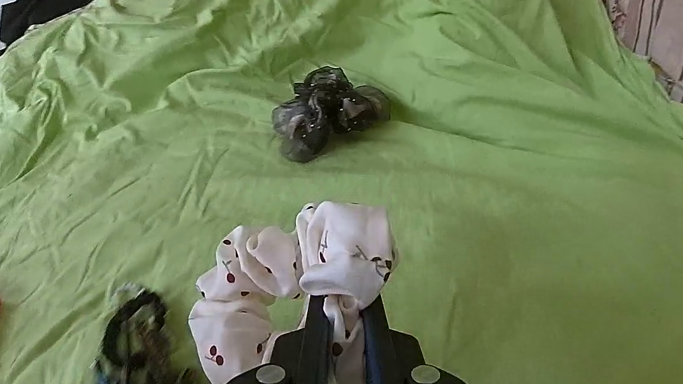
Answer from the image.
Operator: Taking depth into account, what's the distance between the white cherry-print scrunchie at (281, 273) and the dark sheer scrunchie at (326, 112)? A rough figure will do.
Robot: 8 inches
Operator: What gripper opening do I need for the dark sheer scrunchie at (326, 112)? A rough figure will do.
Robot: 4 inches
Operator: Give the depth of the white cherry-print scrunchie at (281, 273) relative to the camera. A rough figure will do.
Robot: 5 inches
Operator: camera to the dark sheer scrunchie at (326, 112) distance pls
A rough figure will do.
Robot: 12 inches
